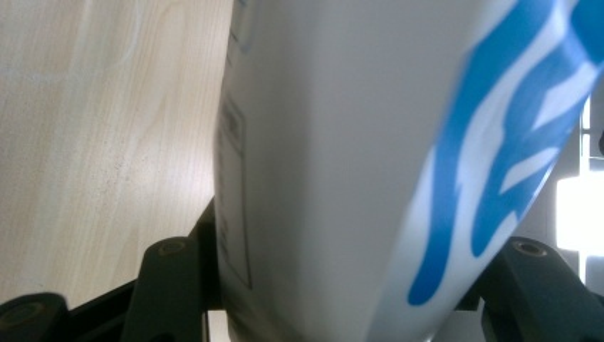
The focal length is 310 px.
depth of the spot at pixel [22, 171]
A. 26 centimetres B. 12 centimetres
B
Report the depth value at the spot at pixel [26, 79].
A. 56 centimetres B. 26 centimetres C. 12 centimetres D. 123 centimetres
C
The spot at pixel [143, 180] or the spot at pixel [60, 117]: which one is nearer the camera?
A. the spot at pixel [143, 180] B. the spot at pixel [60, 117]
B
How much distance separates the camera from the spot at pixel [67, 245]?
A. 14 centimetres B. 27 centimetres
A
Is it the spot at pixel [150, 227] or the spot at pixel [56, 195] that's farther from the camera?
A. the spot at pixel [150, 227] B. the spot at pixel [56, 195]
A
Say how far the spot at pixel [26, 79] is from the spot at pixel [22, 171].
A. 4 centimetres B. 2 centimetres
A
